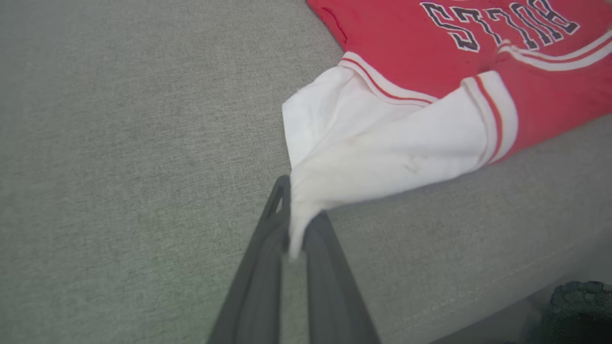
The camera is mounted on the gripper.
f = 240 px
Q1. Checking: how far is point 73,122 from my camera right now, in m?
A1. Approx. 0.151 m.

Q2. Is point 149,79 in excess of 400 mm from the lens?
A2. Nope.

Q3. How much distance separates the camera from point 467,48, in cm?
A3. Approx. 18.8 cm.

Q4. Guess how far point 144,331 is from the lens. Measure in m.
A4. Approx. 0.111 m.

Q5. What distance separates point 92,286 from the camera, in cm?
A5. Approx. 11.6 cm.

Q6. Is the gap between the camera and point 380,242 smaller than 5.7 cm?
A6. Nope.

